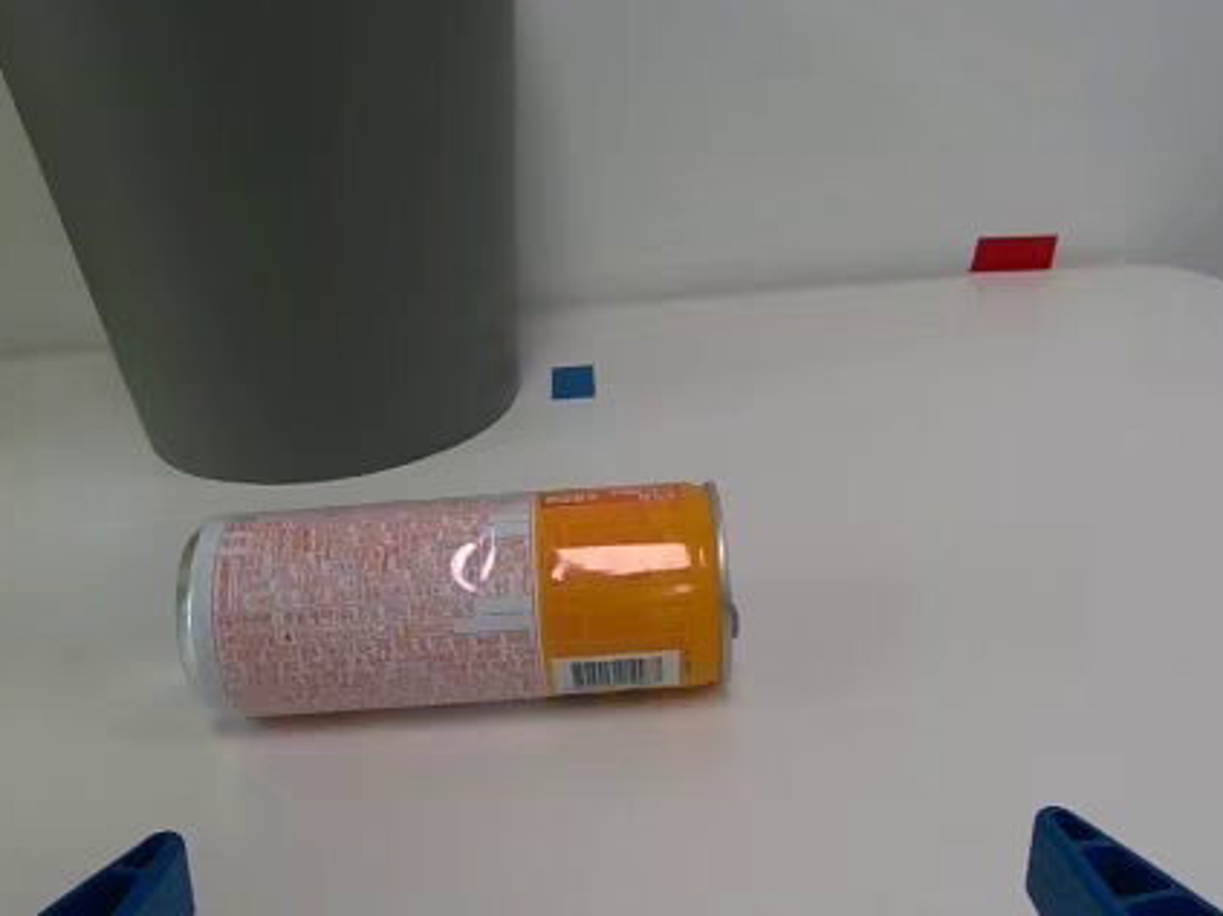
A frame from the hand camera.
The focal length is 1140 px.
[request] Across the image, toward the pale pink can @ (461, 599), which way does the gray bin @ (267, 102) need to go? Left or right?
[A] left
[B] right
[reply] [B] right
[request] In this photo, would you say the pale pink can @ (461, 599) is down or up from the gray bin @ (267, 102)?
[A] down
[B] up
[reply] [A] down
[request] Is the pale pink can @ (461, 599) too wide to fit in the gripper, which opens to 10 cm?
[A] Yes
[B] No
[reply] [B] No
